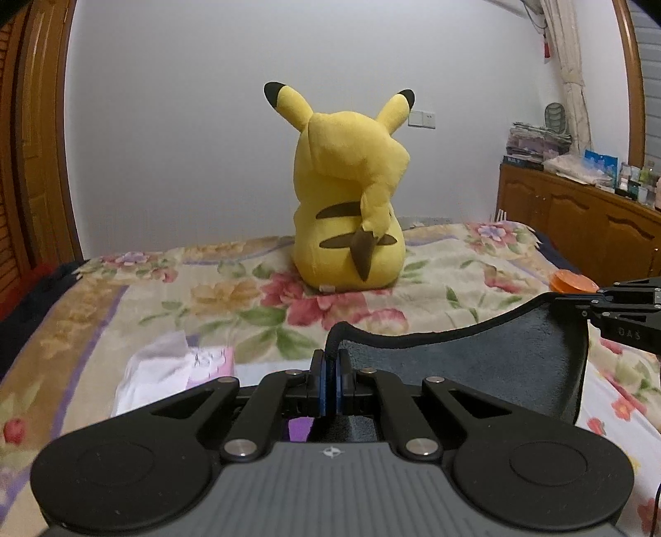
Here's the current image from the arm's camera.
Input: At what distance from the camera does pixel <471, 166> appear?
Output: 1605mm
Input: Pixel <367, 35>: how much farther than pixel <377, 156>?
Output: 687mm
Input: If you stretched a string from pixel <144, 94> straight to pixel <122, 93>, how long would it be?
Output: 132mm
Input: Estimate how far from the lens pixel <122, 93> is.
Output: 1031mm
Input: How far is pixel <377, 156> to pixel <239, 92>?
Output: 1121mm
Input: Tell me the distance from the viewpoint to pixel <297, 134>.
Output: 1358mm
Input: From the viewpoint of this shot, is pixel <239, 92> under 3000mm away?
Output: yes
